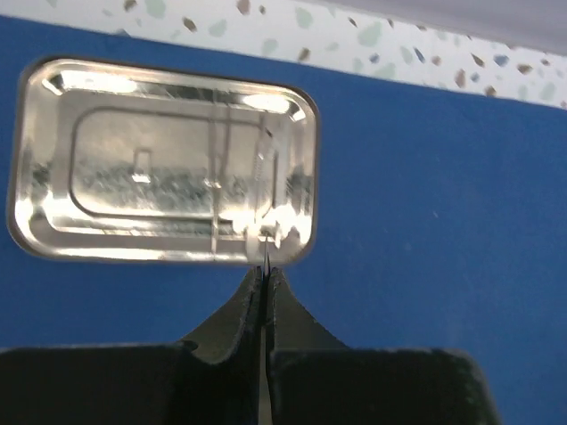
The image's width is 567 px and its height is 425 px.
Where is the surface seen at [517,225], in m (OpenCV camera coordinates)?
(0.255, 0.015, 0.372)

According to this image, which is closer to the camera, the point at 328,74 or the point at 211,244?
the point at 211,244

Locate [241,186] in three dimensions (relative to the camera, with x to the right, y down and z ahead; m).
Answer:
(-0.038, -0.023, 0.313)

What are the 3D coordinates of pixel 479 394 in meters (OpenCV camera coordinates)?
(0.018, 0.017, 0.031)

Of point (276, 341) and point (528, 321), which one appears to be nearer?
point (276, 341)

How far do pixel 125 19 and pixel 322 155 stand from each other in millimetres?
212

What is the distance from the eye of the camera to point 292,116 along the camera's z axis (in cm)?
32.5

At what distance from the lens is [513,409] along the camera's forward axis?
355 millimetres

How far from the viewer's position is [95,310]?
0.284 meters

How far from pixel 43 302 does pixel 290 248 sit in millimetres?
206

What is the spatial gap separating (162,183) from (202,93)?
0.290 feet

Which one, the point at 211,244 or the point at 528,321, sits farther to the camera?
the point at 528,321

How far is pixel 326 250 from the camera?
32.8cm

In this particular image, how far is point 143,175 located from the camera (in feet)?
0.976

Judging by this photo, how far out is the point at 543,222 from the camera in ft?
1.243

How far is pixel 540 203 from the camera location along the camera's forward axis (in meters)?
0.380

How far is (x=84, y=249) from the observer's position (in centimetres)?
28.5

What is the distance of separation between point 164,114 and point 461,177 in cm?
30.0

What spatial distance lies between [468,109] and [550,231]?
0.166 meters

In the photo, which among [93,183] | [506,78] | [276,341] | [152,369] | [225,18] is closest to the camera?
[152,369]

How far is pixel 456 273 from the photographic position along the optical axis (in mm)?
354

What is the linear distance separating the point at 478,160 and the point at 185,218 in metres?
0.306

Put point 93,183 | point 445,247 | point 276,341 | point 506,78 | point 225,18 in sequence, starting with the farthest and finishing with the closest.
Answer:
1. point 506,78
2. point 445,247
3. point 225,18
4. point 93,183
5. point 276,341
